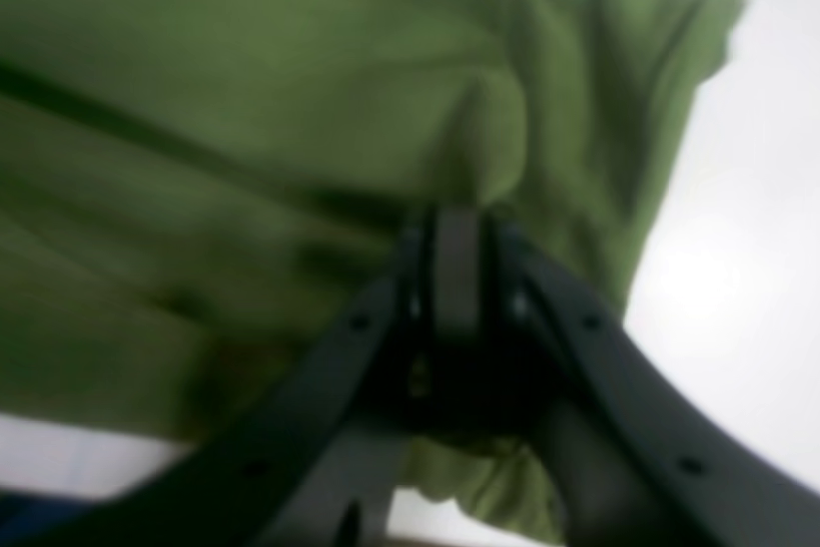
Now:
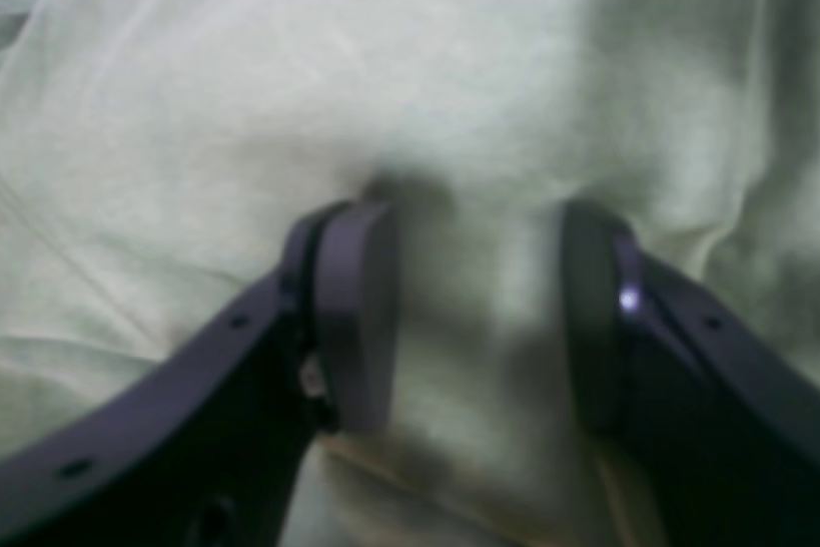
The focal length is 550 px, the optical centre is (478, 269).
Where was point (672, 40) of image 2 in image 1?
out of view
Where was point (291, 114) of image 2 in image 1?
out of view
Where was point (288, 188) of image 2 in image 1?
out of view
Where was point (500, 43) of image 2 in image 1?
out of view
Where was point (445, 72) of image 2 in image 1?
out of view
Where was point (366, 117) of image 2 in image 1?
out of view
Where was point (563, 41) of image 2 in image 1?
out of view
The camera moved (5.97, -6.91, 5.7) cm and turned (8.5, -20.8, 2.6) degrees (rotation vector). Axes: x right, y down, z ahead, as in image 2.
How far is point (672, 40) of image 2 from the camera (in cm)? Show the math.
Match in image 1: out of view, so can't triangulate
Estimated depth ≈ 10.6 cm
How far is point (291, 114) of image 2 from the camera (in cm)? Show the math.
Match in image 1: out of view, so can't triangulate
Estimated depth ≈ 11.4 cm
